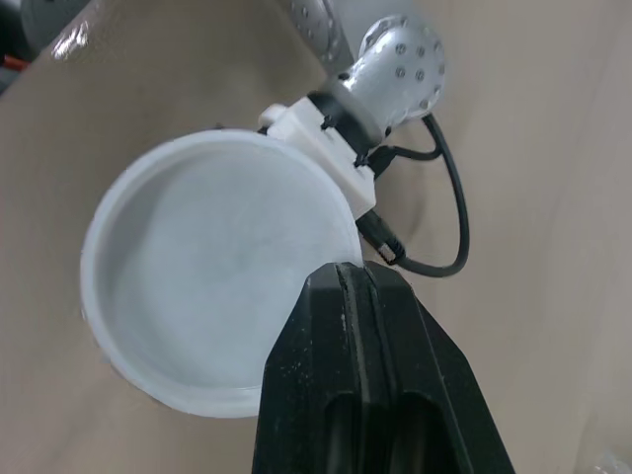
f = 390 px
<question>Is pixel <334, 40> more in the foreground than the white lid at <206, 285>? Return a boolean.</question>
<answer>False</answer>
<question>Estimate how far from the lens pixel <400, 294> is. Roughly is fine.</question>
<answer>0.07 m</answer>
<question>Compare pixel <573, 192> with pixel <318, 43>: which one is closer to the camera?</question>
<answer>Pixel <318, 43></answer>
